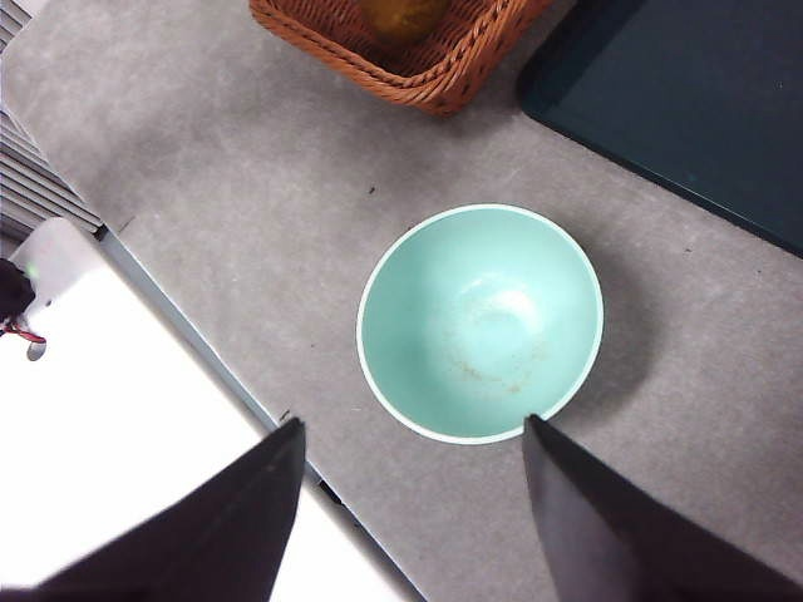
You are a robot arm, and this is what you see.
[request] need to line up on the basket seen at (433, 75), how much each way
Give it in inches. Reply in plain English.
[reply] Getting the TCP in line with the basket takes 0.5 inches to the right and 2.9 inches up.
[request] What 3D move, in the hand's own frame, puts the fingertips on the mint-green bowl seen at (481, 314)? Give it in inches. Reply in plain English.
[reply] Measured from the fingertips in the gripper's own frame, the mint-green bowl seen at (481, 314) lies 1.6 inches to the right, 2.1 inches down and 7.7 inches forward.
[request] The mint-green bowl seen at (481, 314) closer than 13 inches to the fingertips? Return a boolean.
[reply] true
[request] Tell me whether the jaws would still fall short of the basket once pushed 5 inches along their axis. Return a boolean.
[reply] true
